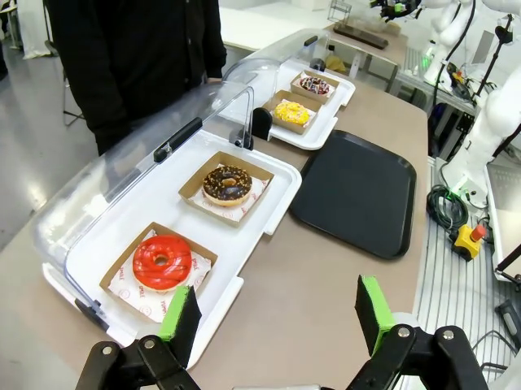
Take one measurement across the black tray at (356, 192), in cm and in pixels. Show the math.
Actual size ~ 26.7 cm
Edges: (302, 167), (412, 217)
Size in the image = sqrt((412 - 302)**2 + (217 - 167)**2) = 121 px
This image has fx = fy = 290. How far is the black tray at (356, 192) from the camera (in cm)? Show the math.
Distance = focal length * actual size / size in the image = 290 * 26.7 / 121 = 64.0 cm
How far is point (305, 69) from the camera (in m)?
0.96
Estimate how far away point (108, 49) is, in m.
0.45
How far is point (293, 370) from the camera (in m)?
0.37
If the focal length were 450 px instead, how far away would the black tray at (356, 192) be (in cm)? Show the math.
Distance = focal length * actual size / size in the image = 450 * 26.7 / 121 = 99.3 cm
